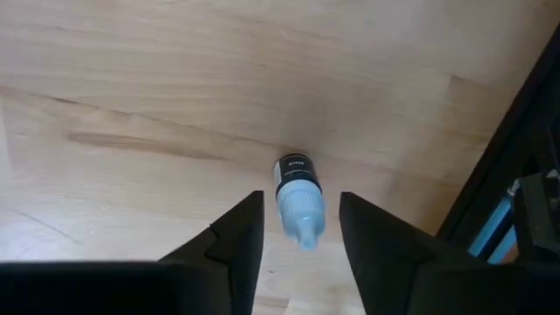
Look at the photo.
> 2 inches: is the small white-capped bottle located at (299, 200) farther than that from the camera?
yes
> From the camera, how far is point (346, 139)? (Unit: inches) A rough figure will do. Digits only.
5
> Work out how far point (387, 241) is from point (82, 190). (Unit: inches) A rough figure will do. Digits only.
5
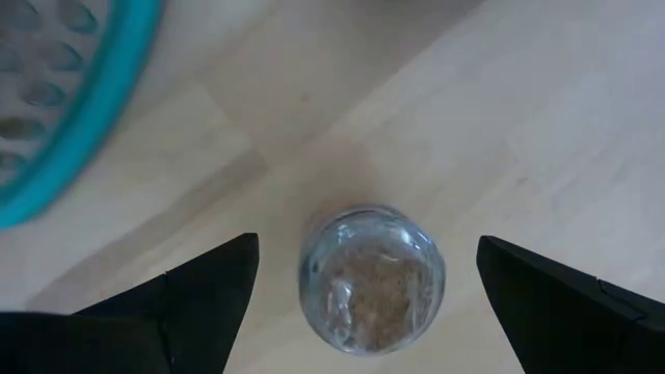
> 8 inches: is point (321, 109) farther than that from the camera?
no
> From the camera, how far is point (115, 290)? (Unit: inches) A rough figure will do. Digits only.
5
> Work out how far point (556, 114) is from point (572, 335). (Unit: inches) A rough figure will do. Digits only.
4
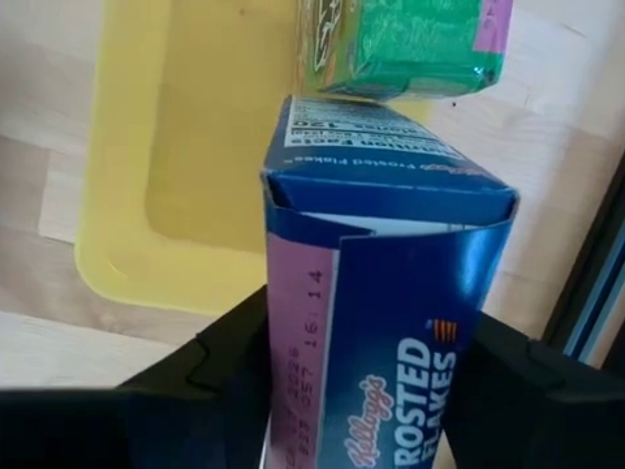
> 5 inches: is point (393, 246) farther than that from the camera?
no
> From the camera, how far is the green carton located at (400, 38)? (Unit: inches) A rough figure will do. Digits only.
4
> Work out how far point (393, 246) is from the green carton located at (400, 38). (Unit: inches) A rough figure will do. Digits only.
2
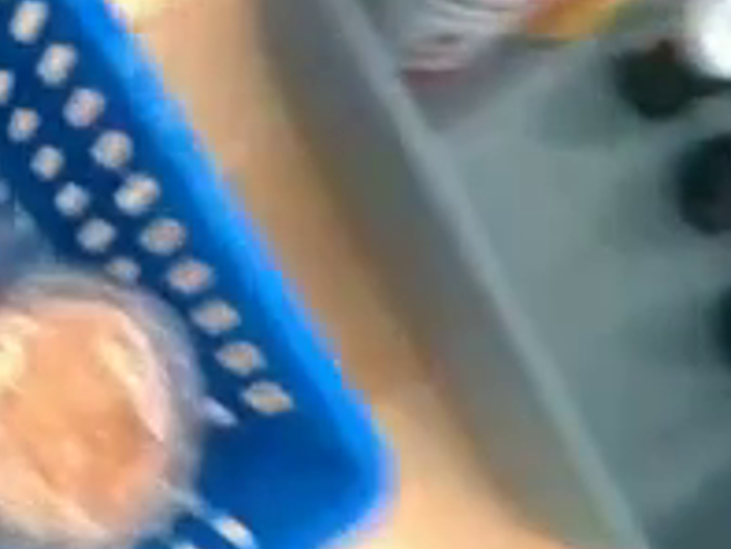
> 4.8 inches: is point (602, 116) farther than that from the camera?
yes
> From the camera, how far is point (421, 343)? (Unit: inches) A rough figure will do. Digits only.
9
> Work out how far point (421, 343) is from point (632, 346). (Unit: inches) A rough figure will do. Digits only.
2
